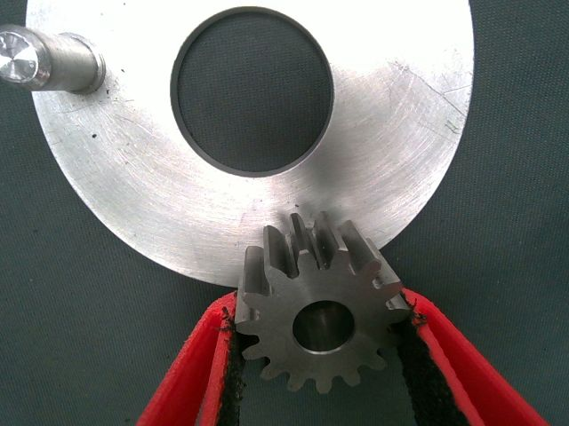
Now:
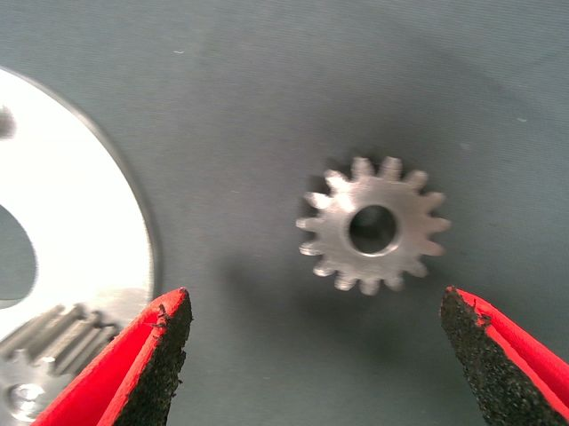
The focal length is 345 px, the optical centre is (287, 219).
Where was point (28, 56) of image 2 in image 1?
out of view
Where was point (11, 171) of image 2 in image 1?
[354, 27]
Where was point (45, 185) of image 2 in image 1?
[383, 59]
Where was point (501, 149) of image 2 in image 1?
out of view
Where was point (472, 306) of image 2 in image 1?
on the gripper
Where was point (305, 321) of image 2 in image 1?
[517, 288]
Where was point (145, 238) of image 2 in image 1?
[448, 157]
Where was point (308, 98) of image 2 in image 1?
out of view
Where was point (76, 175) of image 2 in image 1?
[423, 62]
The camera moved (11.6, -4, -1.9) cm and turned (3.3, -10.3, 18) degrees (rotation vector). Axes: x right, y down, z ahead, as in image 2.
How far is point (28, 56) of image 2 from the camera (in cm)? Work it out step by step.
In image 1: out of view, so can't triangulate
Estimated depth ≈ 11.3 cm
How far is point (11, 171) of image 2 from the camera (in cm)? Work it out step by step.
In image 1: (354, 27)
Lens distortion: too large to triangulate
Estimated depth ≈ 11.8 cm
